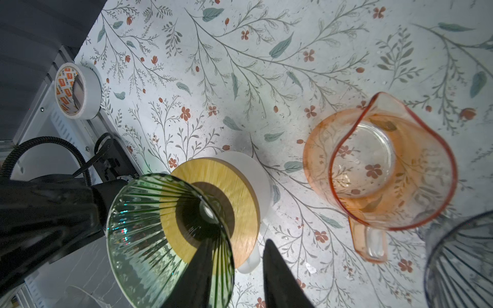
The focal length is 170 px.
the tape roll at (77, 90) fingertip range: 0.437 m
